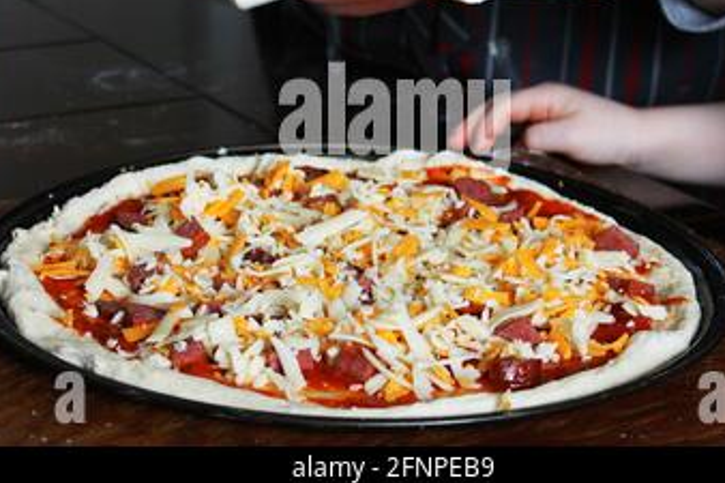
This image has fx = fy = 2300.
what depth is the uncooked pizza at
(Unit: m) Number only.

0.956

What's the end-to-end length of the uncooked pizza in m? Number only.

0.293

